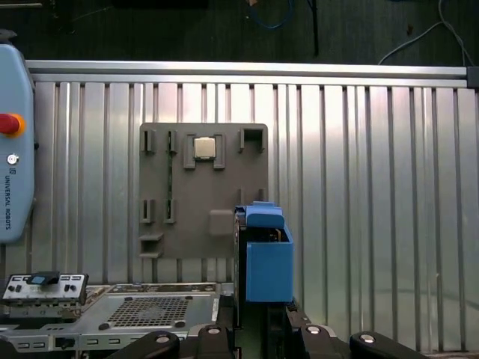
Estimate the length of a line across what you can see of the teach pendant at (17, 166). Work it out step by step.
Physical size ≈ 28.4 cm
Edges: (17, 49), (17, 239)
Apparent size = 239 − 49 = 190 px
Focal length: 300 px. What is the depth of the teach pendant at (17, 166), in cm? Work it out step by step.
Distance from the camera = focal length × physical size ÷ apparent size = 300 × 28.4 ÷ 190 = 44.8 cm
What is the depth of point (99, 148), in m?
0.48
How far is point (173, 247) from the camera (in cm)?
46.8
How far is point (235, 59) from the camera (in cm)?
133.6
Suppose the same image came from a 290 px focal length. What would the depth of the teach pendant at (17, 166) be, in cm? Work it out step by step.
Distance from the camera = focal length × physical size ÷ apparent size = 290 × 28.4 ÷ 190 = 43.3 cm
